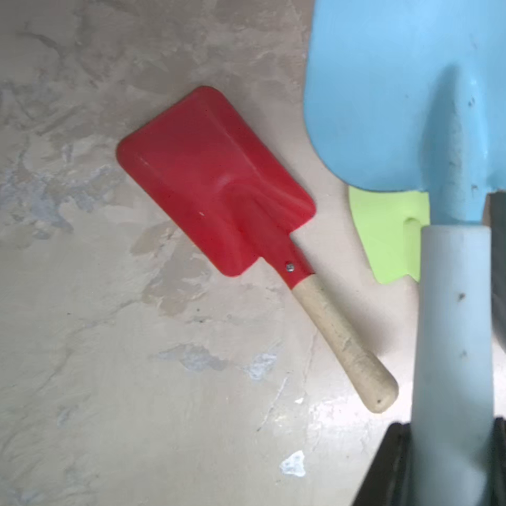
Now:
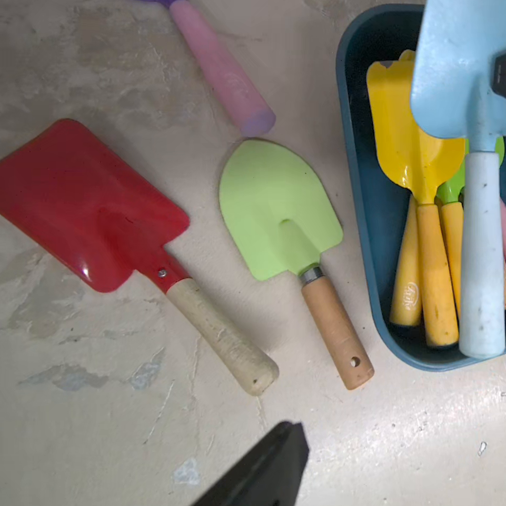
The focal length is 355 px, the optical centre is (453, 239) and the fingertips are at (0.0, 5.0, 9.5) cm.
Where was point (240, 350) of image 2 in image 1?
[364, 364]
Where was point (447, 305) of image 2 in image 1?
out of view
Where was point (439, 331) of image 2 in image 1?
out of view
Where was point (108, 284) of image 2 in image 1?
[234, 268]
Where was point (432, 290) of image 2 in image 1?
out of view
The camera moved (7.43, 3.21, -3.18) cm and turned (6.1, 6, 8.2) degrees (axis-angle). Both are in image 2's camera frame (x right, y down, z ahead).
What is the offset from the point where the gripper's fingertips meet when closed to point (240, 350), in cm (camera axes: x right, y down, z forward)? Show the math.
Same point in image 1: (364, 364)
Lens distortion: small
With the camera's turn undone = (364, 364) rotated by (-6.1, -6, -8.2) degrees = (341, 428)
Disparity in x = 341 - 240 = 101 px
Pixels from centre = 341 - 453 = -112 px
Depth = (focal length * move right - pixels from centre * move ahead) / disparity = (355 * 7.43 - (-112) * (-3.18)) / 101 = (2637.65 - 356.16) / 101 = 2281.49 / 101 = 22.6 cm
Right of the camera: about -13.6 cm
Down from the camera: about 6.7 cm
From the fingertips = (right, down, depth) - fingertips = (-13.6, 6.7, 22.6) - (0.0, 5.0, 9.5) = (-13.6, 1.7, 13.1) cm
Between the fingers? no
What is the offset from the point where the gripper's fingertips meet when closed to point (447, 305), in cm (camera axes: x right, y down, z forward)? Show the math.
Same point in image 1: out of view, so can't triangulate
Depth by eye: about 26.1 cm
Right of the camera: about -0.4 cm
Down from the camera: about 4.6 cm
From the fingertips = (right, down, depth) - fingertips = (-0.4, 4.6, 26.1) - (0.0, 5.0, 9.5) = (-0.4, -0.4, 16.6) cm
Between the fingers? no
